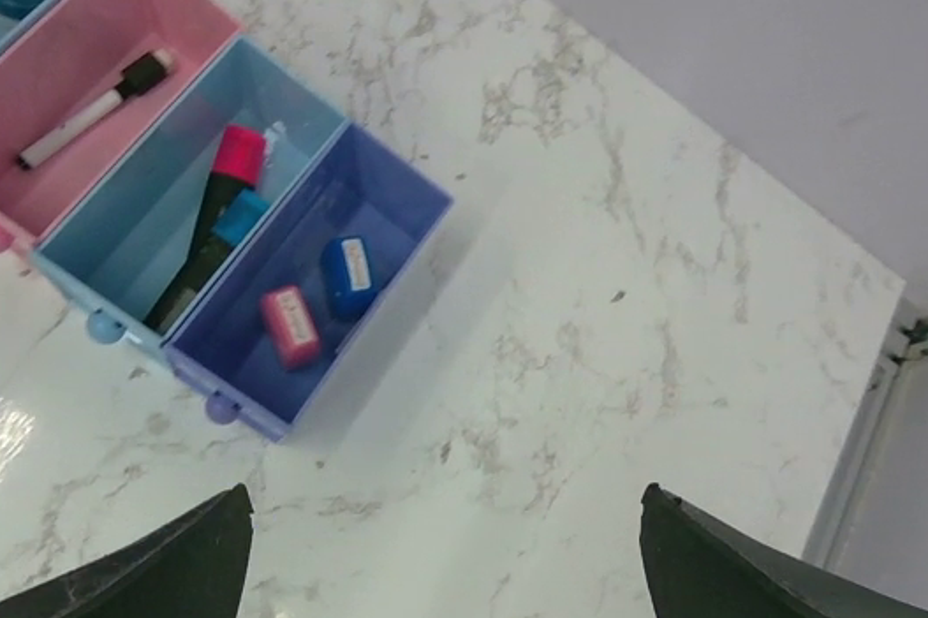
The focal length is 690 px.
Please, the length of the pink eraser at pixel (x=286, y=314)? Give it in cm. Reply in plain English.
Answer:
In the real world, the longest dimension of the pink eraser at pixel (x=286, y=314) is about 4.3 cm.
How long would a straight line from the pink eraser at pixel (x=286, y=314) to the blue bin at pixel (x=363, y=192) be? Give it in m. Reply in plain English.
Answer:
Between the pink eraser at pixel (x=286, y=314) and the blue bin at pixel (x=363, y=192), the distance is 0.114 m.
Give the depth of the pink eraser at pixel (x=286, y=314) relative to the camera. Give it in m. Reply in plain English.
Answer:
From where the picture was taken, the pink eraser at pixel (x=286, y=314) is about 0.374 m away.
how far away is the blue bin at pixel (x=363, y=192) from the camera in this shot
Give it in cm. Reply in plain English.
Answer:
The z-distance from the camera to the blue bin at pixel (x=363, y=192) is 44.0 cm.
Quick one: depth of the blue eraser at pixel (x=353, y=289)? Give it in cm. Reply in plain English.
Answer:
Relative to the camera, the blue eraser at pixel (x=353, y=289) sits at a depth of 39.0 cm.
